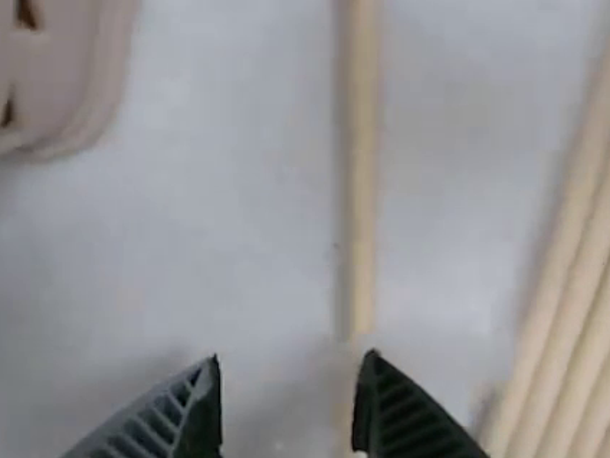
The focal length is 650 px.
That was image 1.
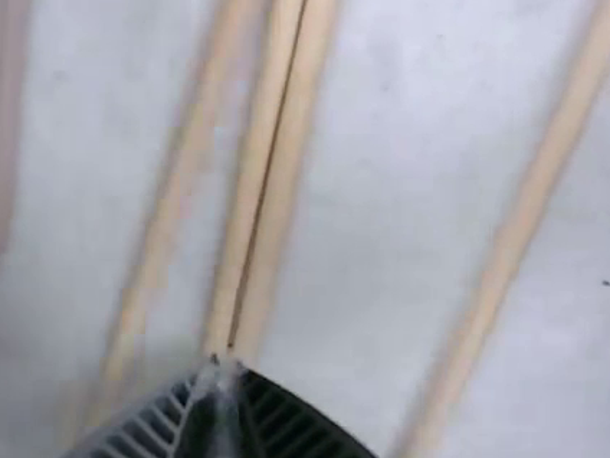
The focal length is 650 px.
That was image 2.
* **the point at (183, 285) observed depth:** 14.8 cm
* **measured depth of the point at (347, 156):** 13.8 cm
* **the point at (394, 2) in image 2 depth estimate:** 13.0 cm
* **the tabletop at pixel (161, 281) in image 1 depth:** 14.3 cm
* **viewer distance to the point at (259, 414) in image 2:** 11.7 cm
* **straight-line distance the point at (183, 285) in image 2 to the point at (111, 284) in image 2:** 1.7 cm
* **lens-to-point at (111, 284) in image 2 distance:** 14.8 cm
